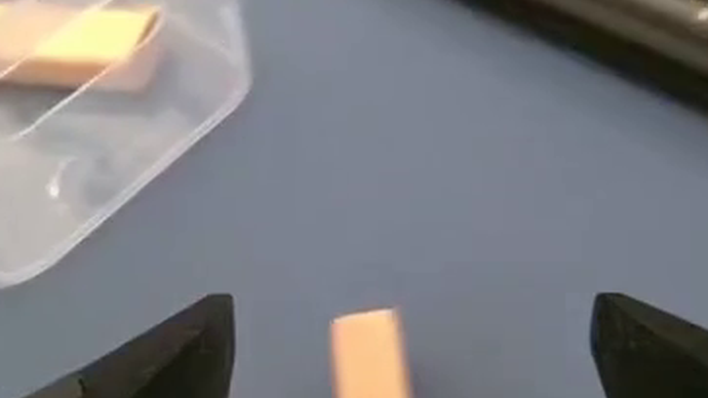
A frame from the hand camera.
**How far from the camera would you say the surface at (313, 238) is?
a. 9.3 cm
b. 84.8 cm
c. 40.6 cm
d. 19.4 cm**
d. 19.4 cm

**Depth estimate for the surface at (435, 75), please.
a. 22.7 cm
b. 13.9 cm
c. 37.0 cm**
a. 22.7 cm

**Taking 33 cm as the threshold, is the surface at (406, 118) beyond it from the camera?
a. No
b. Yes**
a. No

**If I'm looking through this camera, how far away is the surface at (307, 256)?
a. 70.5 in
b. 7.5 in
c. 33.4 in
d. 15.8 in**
b. 7.5 in

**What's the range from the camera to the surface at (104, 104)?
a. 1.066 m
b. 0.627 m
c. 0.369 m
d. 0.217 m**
d. 0.217 m

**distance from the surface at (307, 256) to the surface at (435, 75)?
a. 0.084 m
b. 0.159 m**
a. 0.084 m

